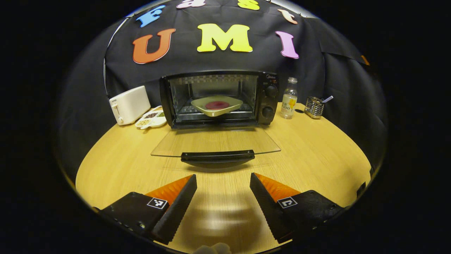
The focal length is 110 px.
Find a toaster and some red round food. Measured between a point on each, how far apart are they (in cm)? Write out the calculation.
Toaster: pixel (130, 104), depth ≈ 33.2 cm
Red round food: pixel (215, 105), depth ≈ 33.4 cm
Gap in the image plane ≈ 35.9 cm
Depth gap = 33.4 - 33.2 = 0.2 cm
Distance = √(gap in the image plane² + depth gap²) = √(35.9² + 0.2²) = 35.9 cm
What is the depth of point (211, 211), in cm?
13.1
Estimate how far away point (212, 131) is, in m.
0.328
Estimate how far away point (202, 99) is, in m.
0.374
